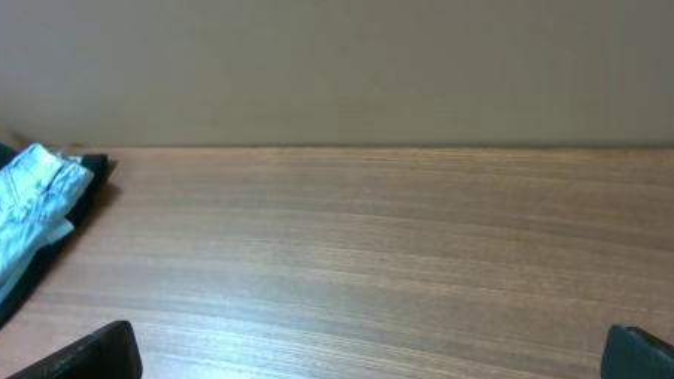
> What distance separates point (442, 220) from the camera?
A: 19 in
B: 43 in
A
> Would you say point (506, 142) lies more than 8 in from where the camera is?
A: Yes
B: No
A
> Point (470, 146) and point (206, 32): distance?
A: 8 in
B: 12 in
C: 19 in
B
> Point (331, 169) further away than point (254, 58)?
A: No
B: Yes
B
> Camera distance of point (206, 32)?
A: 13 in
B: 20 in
B
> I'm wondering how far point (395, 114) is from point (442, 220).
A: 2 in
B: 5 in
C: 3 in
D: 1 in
B
